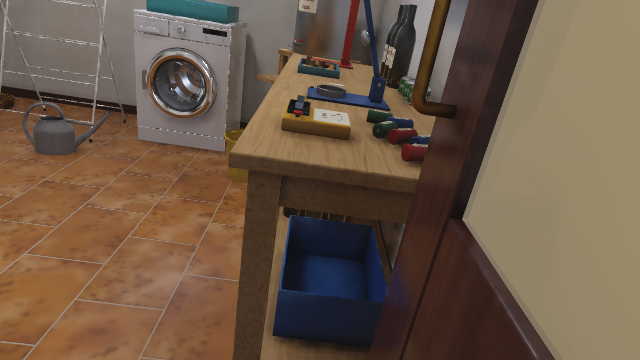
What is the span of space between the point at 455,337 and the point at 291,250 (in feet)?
3.545

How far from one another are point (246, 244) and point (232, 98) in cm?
215.6

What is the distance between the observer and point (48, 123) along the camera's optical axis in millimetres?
2236

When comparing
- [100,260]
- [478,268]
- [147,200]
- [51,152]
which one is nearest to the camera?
[478,268]

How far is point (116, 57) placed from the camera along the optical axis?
3023 mm

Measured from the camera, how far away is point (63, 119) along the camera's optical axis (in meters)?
2.284

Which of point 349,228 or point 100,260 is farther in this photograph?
point 100,260

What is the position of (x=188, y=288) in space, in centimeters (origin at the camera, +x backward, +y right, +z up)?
(-146.1, -49.8, -41.1)

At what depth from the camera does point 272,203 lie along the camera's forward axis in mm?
703

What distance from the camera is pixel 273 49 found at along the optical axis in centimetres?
299.3

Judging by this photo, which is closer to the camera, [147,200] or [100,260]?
[100,260]

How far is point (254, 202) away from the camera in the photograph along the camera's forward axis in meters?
0.702

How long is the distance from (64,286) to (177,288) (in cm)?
38.3

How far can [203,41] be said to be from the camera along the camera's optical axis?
2411mm

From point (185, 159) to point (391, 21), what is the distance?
5.295 feet

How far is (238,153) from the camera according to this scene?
63.4cm

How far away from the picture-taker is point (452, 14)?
135.9 centimetres

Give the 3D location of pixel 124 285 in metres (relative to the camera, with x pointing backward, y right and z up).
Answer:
(-1.424, -0.721, -0.389)

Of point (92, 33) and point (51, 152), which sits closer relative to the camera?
point (51, 152)

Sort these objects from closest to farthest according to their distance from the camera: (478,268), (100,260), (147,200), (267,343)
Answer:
(478,268), (267,343), (100,260), (147,200)

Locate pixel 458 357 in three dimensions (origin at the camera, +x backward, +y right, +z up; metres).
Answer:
(-0.355, 0.127, -0.163)

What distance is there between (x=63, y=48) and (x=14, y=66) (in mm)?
446

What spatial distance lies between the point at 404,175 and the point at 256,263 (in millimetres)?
334
